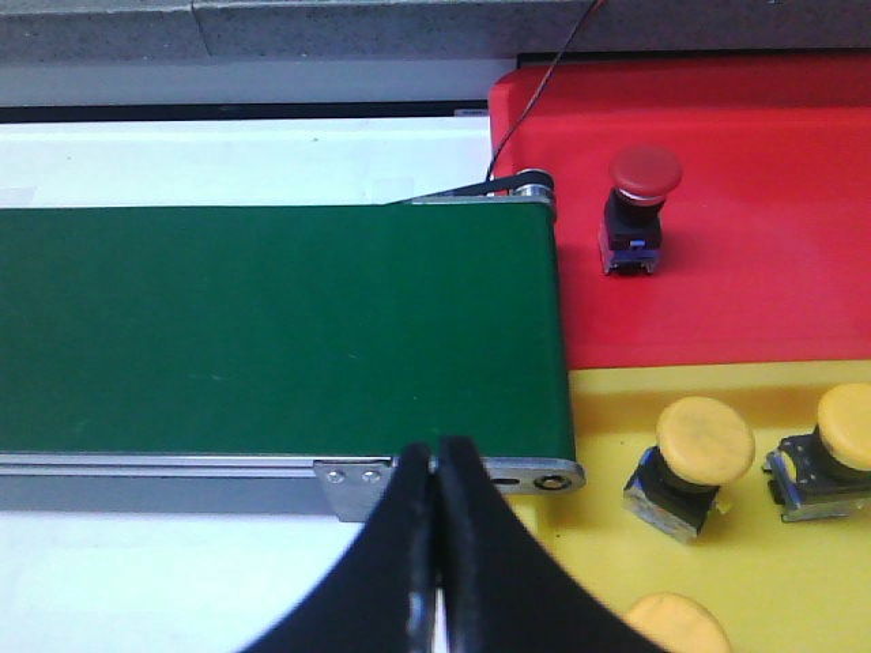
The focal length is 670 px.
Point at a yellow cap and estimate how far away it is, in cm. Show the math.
Position in the image: (705, 441)
Edges: (684, 397), (726, 481)
Apparent size = sqrt((726 - 684)^2 + (481 - 397)^2) = 94 px
Physical size ≈ 3.6 cm
Depth = focal length * physical size / apparent size = 670 * 3.6 / 94 = 25.7 cm
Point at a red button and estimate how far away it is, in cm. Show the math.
Position in the image: (645, 170)
Edges: (610, 171), (681, 171)
Apparent size = 681 - 610 = 71 px
Physical size ≈ 3.6 cm
Depth = focal length * physical size / apparent size = 670 * 3.6 / 71 = 34.0 cm
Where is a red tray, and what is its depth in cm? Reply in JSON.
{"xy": [764, 275], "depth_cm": 40.5}
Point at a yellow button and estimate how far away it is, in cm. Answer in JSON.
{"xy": [667, 618], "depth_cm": 23.2}
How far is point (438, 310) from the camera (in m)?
0.32
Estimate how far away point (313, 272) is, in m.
0.34
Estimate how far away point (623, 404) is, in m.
0.34
